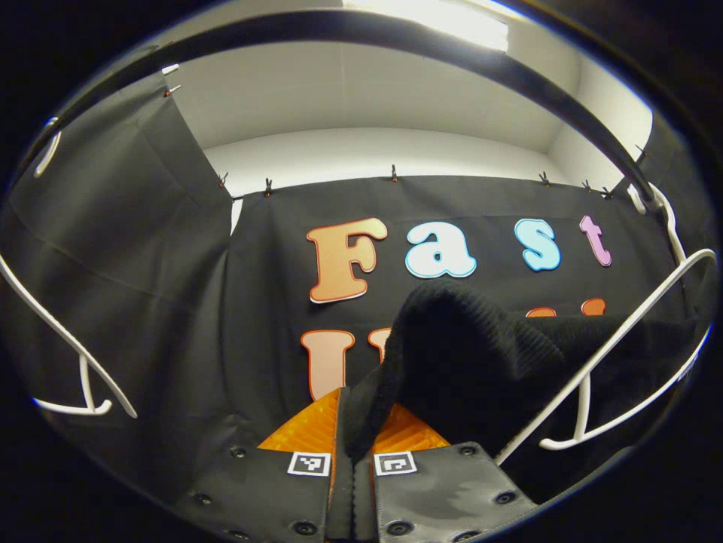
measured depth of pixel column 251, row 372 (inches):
23.9
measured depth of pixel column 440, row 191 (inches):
34.3
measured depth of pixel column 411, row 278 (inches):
27.0
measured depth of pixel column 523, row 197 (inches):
31.8
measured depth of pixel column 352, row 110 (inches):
56.5
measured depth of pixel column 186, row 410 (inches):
16.0
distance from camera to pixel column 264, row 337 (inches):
26.4
